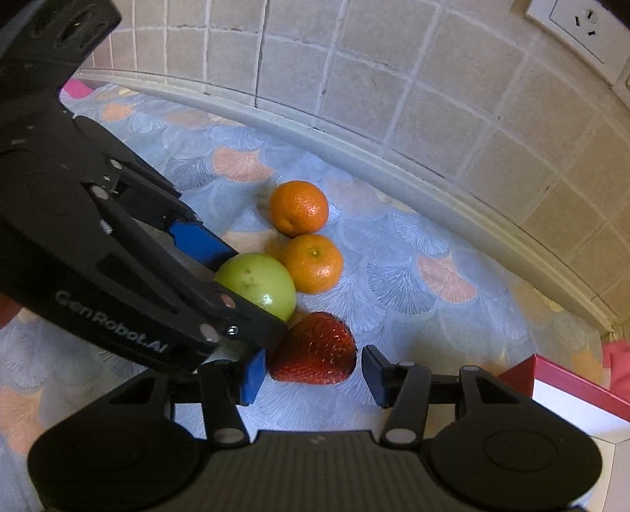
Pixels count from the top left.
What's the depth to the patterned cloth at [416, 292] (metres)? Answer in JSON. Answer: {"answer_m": 0.203}
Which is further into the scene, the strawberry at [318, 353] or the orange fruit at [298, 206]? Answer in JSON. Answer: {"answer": "orange fruit"}
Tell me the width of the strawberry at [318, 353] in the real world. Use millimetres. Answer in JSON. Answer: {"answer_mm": 35}
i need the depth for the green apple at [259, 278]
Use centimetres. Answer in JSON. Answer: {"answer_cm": 13.8}
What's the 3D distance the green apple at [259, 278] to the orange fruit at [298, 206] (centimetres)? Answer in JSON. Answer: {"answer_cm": 6.6}
